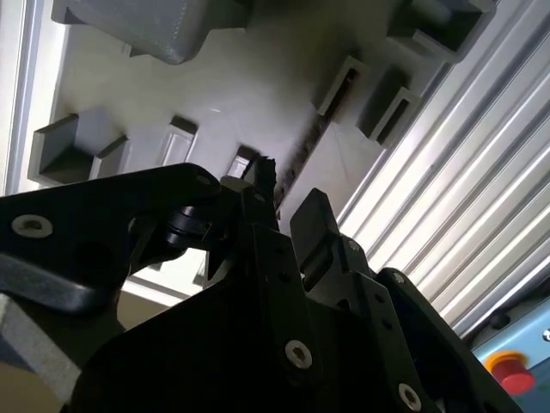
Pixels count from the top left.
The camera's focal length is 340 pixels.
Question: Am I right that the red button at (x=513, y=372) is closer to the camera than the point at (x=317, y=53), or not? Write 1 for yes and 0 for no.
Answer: 0

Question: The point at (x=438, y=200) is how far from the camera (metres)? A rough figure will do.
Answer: Around 0.26 m.

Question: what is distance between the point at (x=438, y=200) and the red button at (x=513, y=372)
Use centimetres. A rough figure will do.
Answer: I get 16 cm.

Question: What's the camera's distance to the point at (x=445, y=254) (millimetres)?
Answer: Estimated at 284 mm.

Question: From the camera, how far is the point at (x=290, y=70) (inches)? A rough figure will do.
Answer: 8 in from the camera.

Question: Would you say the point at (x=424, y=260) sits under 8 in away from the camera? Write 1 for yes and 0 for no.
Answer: 0

